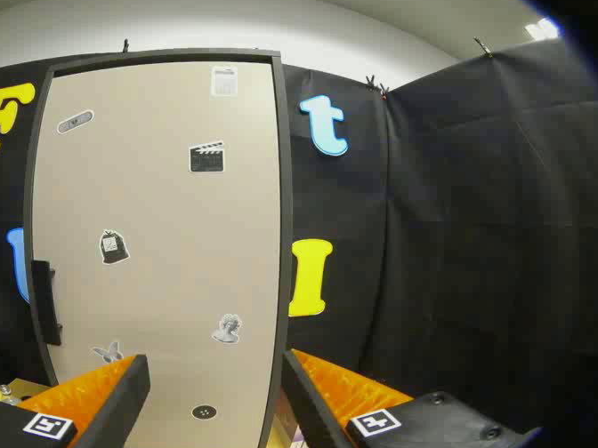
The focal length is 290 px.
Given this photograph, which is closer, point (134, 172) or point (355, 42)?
point (134, 172)

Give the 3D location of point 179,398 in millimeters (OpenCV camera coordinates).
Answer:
(-156, 300, 332)

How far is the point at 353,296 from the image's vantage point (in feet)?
3.31

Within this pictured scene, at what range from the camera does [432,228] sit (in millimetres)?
843

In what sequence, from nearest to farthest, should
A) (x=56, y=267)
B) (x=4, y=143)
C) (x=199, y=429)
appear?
(x=56, y=267) < (x=199, y=429) < (x=4, y=143)

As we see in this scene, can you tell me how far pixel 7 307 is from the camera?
508 mm

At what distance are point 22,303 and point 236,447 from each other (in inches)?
29.91

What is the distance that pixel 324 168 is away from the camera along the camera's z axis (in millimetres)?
953

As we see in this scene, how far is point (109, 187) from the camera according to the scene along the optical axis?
0.984 feet

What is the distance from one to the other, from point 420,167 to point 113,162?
862 millimetres

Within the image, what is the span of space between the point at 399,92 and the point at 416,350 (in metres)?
0.98

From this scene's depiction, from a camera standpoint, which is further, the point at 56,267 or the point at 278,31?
the point at 278,31

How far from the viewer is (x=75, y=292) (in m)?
0.28

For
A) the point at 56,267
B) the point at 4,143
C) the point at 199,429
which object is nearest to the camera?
the point at 56,267

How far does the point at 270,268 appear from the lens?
14.04 inches

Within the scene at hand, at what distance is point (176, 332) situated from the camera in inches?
12.82

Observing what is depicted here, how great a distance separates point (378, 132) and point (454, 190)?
0.39 meters

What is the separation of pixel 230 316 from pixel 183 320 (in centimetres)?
6.1

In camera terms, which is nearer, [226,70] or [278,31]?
[226,70]

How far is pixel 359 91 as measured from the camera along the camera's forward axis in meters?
1.01

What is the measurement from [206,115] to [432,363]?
953 mm

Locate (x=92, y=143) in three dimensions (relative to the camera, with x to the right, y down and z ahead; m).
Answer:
(-0.256, -0.125, 0.292)

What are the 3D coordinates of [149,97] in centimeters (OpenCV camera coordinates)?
(-18.2, -19.6, 31.2)
